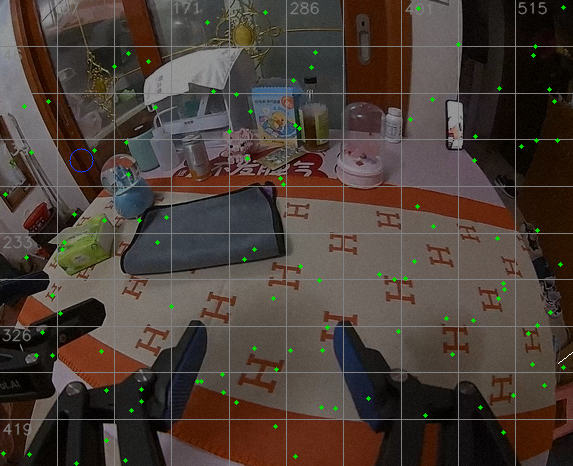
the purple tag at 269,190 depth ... 50.5 centimetres
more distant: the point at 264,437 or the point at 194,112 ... the point at 194,112
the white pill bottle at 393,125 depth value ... 62.0 centimetres
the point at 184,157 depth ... 70.3 centimetres
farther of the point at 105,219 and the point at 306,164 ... the point at 306,164
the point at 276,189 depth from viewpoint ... 52.9 centimetres
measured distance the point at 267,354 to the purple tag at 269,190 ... 32.1 centimetres
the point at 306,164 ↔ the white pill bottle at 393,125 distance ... 29.1 centimetres
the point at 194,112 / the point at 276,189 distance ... 37.6 centimetres
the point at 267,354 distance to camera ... 28.9 centimetres
